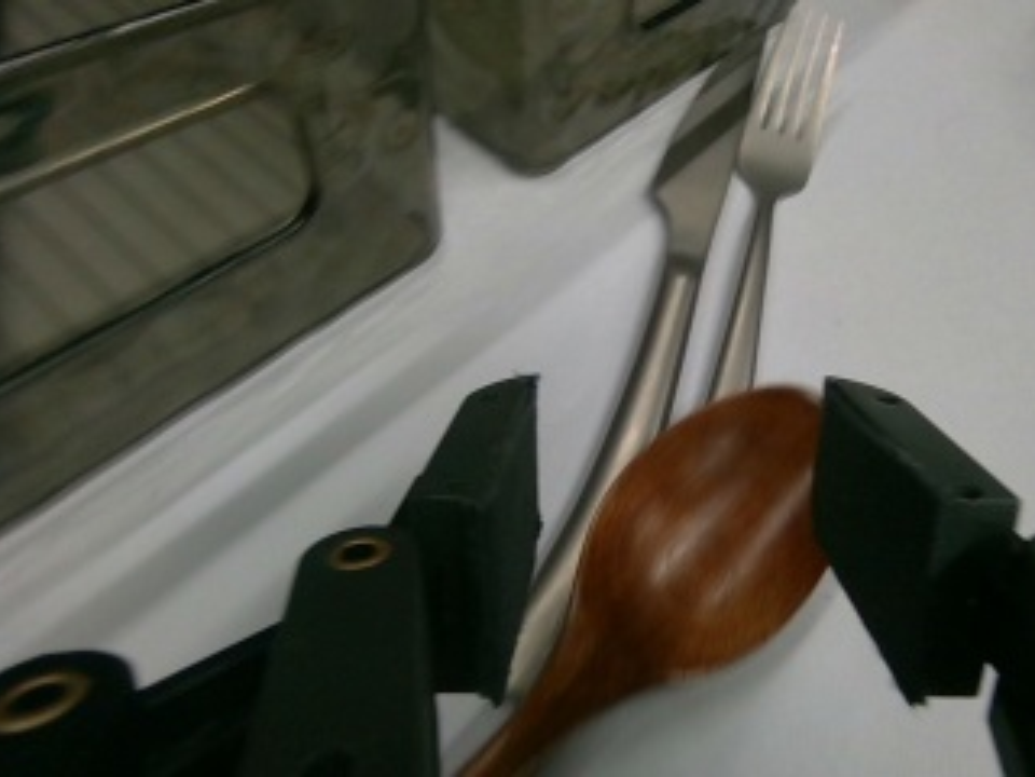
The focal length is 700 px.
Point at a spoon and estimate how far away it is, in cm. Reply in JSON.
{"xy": [700, 561], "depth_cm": 10.9}
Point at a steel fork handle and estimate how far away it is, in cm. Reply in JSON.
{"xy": [739, 335], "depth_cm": 18.1}
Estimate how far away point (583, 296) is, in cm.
18.3
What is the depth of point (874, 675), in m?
0.141
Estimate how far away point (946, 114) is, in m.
0.250
